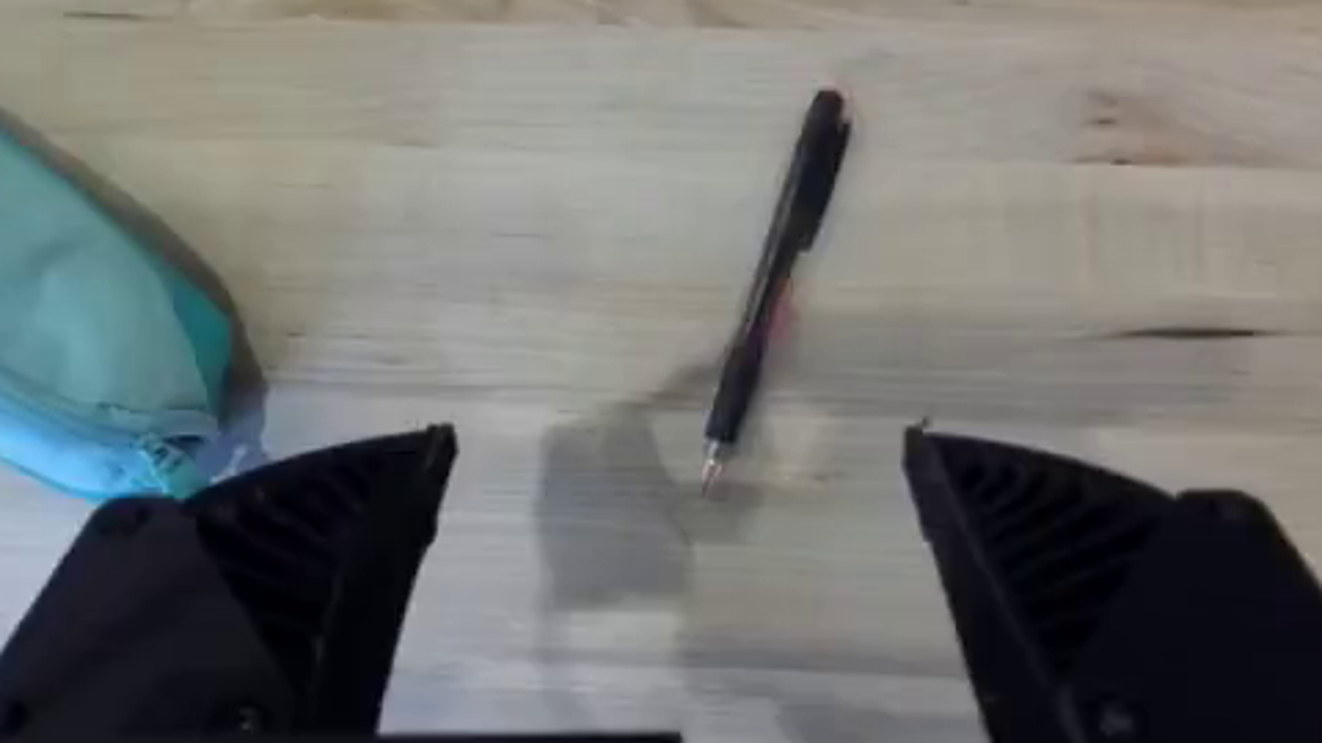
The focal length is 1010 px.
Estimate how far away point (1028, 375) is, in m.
0.354
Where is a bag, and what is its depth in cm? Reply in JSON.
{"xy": [37, 326], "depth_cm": 29.5}
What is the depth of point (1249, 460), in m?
0.351
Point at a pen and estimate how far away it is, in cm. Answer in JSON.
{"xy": [819, 147], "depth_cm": 35.0}
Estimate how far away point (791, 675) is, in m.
0.352
